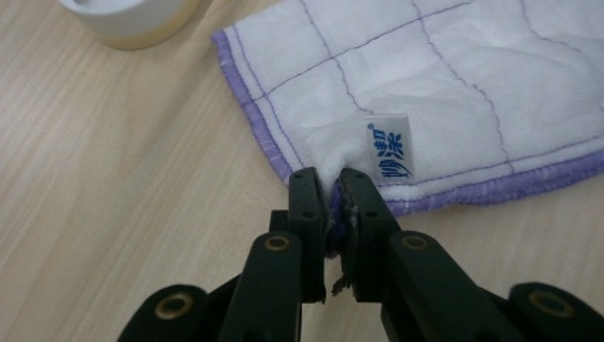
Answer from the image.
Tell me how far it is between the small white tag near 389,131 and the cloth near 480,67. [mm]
54 millimeters
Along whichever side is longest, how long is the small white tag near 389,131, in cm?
2.3 centimeters
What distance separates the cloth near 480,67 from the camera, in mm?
122 millimeters
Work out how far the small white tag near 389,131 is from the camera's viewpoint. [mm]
103 millimeters
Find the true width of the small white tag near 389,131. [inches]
0.6 inches
